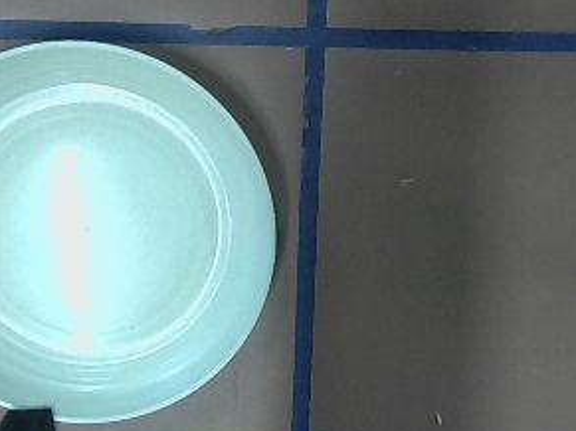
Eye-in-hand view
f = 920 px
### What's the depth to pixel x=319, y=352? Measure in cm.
About 49.9 centimeters.

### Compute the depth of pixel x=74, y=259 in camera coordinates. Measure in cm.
About 48.2 centimeters.

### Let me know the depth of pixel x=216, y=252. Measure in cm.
About 48.3 centimeters.

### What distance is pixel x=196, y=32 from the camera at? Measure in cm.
About 47.0 centimeters.

